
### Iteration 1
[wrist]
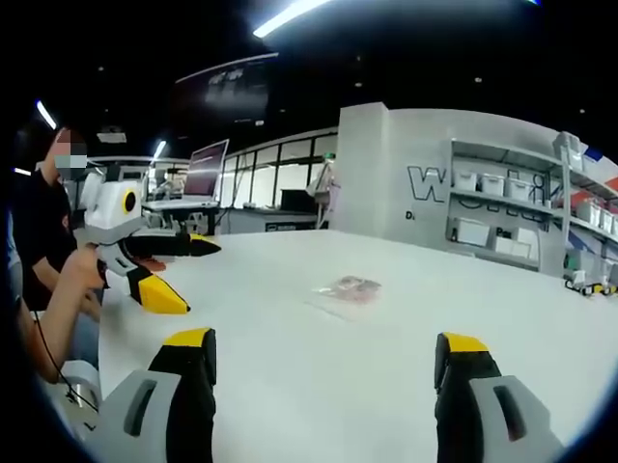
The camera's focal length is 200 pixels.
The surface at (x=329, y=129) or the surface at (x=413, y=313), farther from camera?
the surface at (x=329, y=129)
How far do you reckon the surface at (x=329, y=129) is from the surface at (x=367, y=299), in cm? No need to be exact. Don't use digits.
four hundred twenty-eight centimetres
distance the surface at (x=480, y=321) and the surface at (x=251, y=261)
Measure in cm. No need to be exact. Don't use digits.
fifty-one centimetres
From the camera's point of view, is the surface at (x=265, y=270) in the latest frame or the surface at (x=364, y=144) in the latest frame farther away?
the surface at (x=364, y=144) in the latest frame
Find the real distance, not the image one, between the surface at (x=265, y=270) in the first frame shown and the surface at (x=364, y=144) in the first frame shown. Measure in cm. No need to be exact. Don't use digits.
three hundred centimetres

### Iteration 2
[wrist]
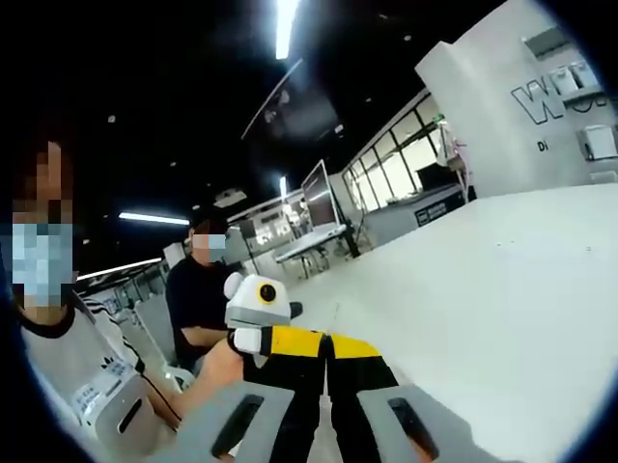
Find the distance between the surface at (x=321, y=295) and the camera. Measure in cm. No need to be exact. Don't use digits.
fifty-four centimetres
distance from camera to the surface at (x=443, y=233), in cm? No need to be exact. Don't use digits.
sixty-two centimetres
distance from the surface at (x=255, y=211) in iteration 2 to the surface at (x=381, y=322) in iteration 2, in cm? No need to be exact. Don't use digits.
five hundred thirty-one centimetres
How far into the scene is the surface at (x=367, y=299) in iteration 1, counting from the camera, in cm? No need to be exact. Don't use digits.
thirty-two centimetres
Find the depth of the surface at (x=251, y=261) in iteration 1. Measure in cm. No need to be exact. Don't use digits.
forty-nine centimetres
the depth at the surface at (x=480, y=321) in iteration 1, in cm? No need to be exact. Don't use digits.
twenty-five centimetres
